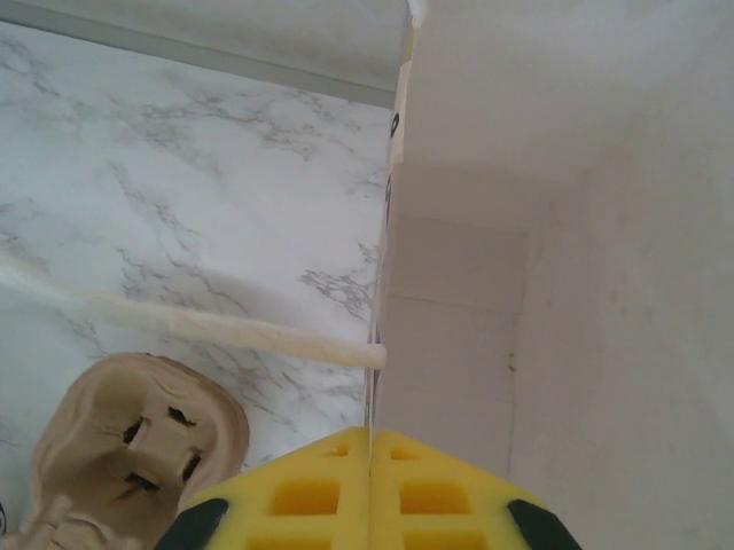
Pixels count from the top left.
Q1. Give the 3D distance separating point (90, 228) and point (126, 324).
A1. 9.1 cm.

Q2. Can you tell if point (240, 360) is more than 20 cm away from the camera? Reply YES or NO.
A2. YES.

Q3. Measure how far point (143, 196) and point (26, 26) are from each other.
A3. 22.0 cm.

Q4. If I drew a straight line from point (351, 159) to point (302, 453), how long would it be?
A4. 33.9 cm.

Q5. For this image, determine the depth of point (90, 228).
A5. 37.6 cm.

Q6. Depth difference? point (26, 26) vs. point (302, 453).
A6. 34.8 cm.

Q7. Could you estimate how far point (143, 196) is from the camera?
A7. 38.3 cm.

